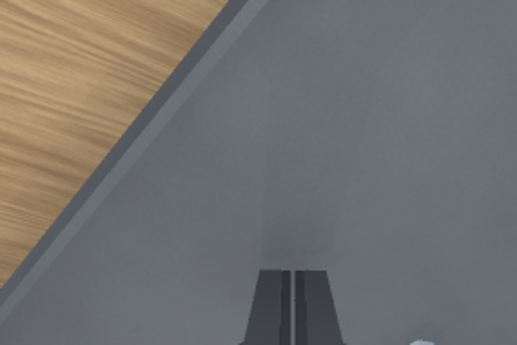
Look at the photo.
jaw tip to the tray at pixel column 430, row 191 distance:
0.041 metres
axial distance tip to the spot at pixel column 372, row 271:
0.008 metres
lateral gap from the jaws to the spot at pixel column 372, row 271:
right by 0.021 metres
